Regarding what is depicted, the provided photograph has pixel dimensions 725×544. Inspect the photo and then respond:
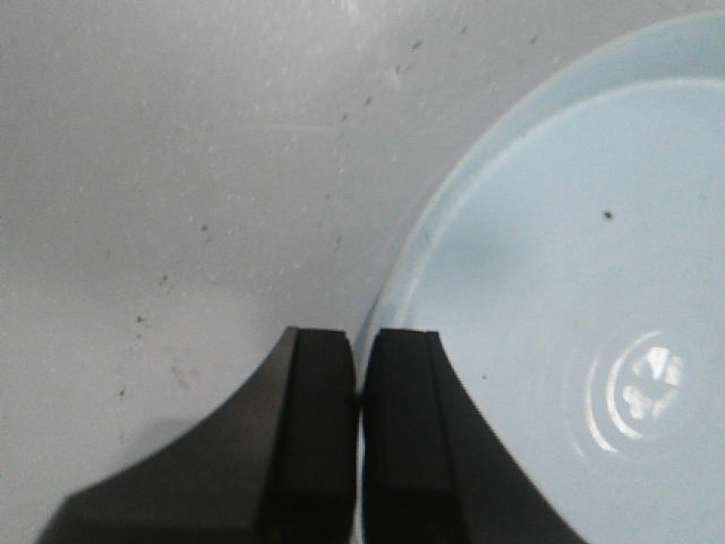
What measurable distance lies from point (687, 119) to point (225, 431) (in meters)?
0.136

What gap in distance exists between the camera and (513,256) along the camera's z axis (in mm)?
144

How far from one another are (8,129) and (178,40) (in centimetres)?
4.7

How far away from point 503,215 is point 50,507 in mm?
146

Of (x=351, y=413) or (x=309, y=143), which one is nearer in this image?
(x=351, y=413)

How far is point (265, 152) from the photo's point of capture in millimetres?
144

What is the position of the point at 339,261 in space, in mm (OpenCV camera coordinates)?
(-7, 4, 151)

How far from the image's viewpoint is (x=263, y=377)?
95mm

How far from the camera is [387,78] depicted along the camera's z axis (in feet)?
0.472

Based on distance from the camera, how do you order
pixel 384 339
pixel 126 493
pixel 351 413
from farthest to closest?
1. pixel 384 339
2. pixel 351 413
3. pixel 126 493

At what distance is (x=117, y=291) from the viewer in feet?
0.482

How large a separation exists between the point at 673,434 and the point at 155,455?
145mm

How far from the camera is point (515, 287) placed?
145 mm

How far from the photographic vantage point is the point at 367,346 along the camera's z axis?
0.145 metres

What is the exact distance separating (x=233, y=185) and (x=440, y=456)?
9.2 cm

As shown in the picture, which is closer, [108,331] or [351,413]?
[351,413]

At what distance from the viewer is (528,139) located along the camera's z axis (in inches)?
5.50

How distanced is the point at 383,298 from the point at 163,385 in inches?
2.54

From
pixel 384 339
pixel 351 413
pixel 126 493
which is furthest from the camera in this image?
pixel 384 339

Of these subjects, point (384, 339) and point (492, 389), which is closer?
point (384, 339)

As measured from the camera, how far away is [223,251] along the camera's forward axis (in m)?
0.148

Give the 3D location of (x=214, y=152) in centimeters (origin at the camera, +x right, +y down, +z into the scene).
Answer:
(-3.8, -2.4, 14.3)

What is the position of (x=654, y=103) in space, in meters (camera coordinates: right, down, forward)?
(0.074, -0.037, 0.143)
